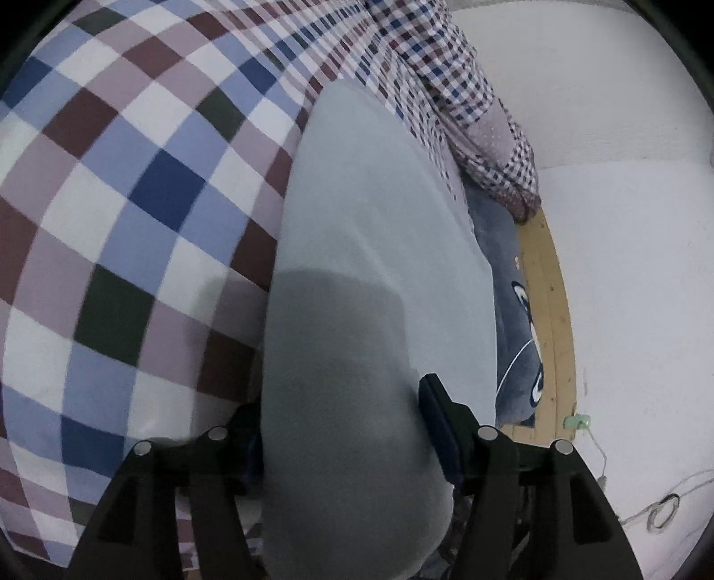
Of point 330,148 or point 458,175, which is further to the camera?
point 458,175

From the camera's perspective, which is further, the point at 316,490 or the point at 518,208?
the point at 518,208

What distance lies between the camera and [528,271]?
1090mm

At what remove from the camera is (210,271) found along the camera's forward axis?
9.4 centimetres

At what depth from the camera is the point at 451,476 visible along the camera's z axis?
0.069 meters

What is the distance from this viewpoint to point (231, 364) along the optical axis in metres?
0.096

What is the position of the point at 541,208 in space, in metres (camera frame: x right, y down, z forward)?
(1.014, -0.521, 1.126)

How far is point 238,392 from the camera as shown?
0.316 feet

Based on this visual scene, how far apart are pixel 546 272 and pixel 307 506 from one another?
1368 mm

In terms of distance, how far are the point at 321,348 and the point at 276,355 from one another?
17mm

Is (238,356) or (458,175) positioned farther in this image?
(458,175)

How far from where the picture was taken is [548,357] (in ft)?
3.083

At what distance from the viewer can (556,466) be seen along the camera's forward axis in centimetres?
5.4

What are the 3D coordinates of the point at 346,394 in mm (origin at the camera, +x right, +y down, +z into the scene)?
(-2, 31, 93)

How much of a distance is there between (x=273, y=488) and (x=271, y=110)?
189 millimetres

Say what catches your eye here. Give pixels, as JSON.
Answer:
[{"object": "pale grey garment", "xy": [379, 268]}]

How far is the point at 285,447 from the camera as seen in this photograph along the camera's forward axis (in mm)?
82

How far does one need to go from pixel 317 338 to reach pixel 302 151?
0.108 meters
